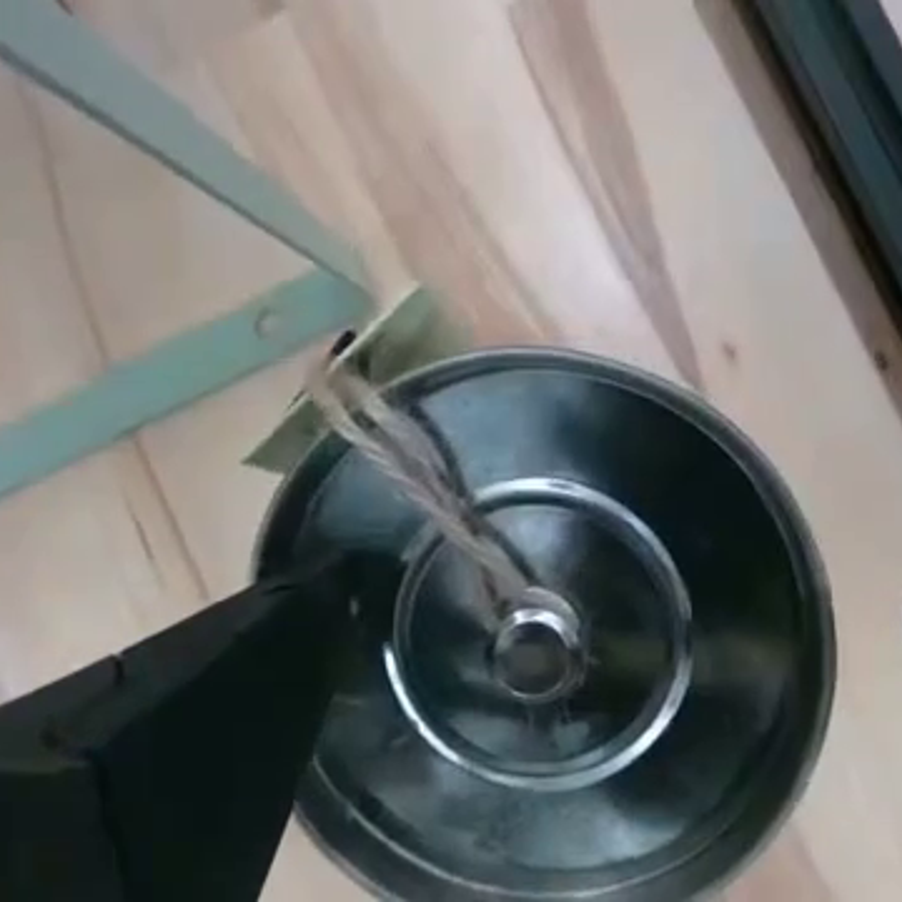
Fingertips: closer than 0.09m to the black frame rail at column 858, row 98?
A. No
B. Yes
Answer:
A.
